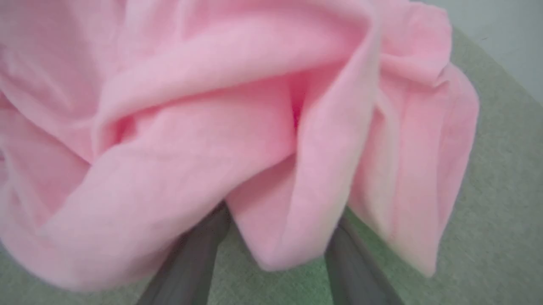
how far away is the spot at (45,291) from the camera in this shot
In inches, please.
3.5
